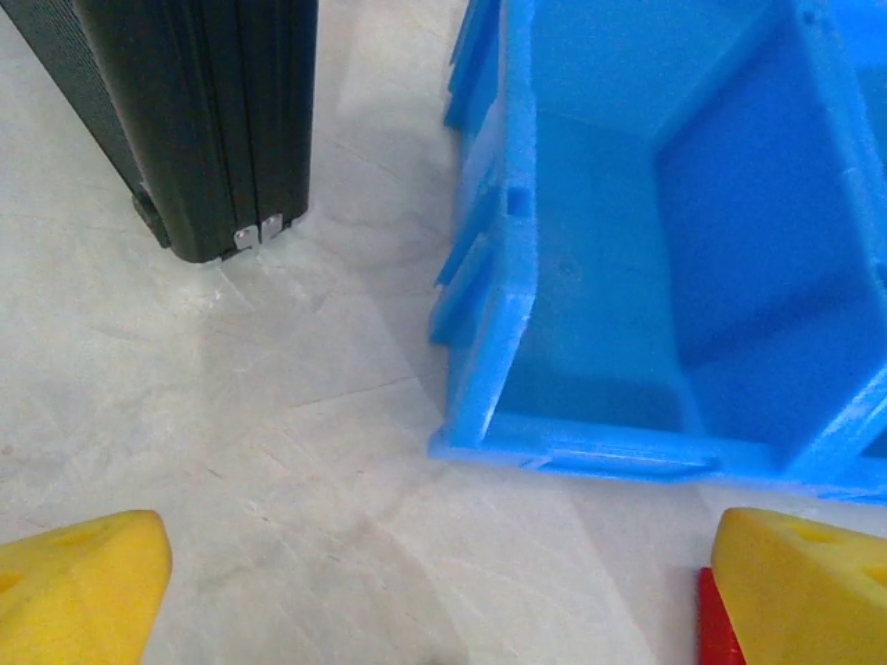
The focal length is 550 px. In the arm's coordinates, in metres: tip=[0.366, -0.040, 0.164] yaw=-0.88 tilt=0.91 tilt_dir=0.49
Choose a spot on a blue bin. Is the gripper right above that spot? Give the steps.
Blue bin: pixel (660, 312)
Spot straight below the gripper: (347, 566)
Gap right in the picture ≈ 0.164 m
Gap up in the picture ≈ 0.131 m
Picture right, in the arm's axes = (cos(yaw), sin(yaw)) = (cos(-0.88), sin(-0.88)) = (0.637, -0.771)
Picture up, in the arm's axes = (-sin(yaw), cos(yaw)) = (0.771, 0.637)
Move = gap right × picture right + gap up × picture up = 0.164 × (0.637, -0.771) + 0.131 × (0.771, 0.637) = (0.205, -0.043) m
New position = tip + move = (0.366, -0.040) + (0.205, -0.043) = (0.571, -0.083) m
Distance to move = √(0.205² + (-0.043)²) = 0.209 m
Lined up (within 0.02 m)? 0.209 ≥ 0.02, so no
